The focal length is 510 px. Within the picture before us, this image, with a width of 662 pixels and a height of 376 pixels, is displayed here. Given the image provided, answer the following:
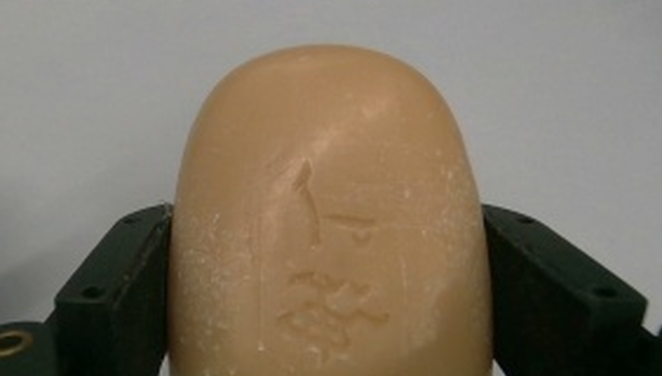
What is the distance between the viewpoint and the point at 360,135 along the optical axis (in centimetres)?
8.4

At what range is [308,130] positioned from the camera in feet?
0.272

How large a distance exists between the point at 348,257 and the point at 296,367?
0.058 feet

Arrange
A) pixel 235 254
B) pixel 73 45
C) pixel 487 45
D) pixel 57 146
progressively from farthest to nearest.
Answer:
pixel 487 45, pixel 73 45, pixel 57 146, pixel 235 254

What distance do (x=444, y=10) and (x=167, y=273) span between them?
0.224 meters

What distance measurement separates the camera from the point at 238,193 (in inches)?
3.14

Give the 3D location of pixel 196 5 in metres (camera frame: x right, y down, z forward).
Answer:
(-0.067, -0.090, 0.251)

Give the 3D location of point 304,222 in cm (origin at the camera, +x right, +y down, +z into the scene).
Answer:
(-0.4, 0.5, 7.7)

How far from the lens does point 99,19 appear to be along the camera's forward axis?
239mm

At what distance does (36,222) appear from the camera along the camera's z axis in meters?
0.180

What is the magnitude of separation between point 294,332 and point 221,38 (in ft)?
0.646

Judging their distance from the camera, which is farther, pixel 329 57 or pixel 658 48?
pixel 658 48

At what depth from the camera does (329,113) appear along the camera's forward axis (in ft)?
0.278

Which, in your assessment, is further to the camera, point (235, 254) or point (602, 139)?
point (602, 139)

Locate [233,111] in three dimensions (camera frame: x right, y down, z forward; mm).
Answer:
(-17, -13, 88)

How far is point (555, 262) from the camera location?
8.0 cm

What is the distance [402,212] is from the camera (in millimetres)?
81

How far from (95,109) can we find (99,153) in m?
0.024

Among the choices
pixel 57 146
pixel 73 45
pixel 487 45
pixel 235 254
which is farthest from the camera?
pixel 487 45

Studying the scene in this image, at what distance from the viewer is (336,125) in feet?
0.275

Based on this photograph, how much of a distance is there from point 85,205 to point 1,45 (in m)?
0.103

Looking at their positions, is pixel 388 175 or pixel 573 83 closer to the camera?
pixel 388 175

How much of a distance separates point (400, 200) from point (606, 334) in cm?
3.2
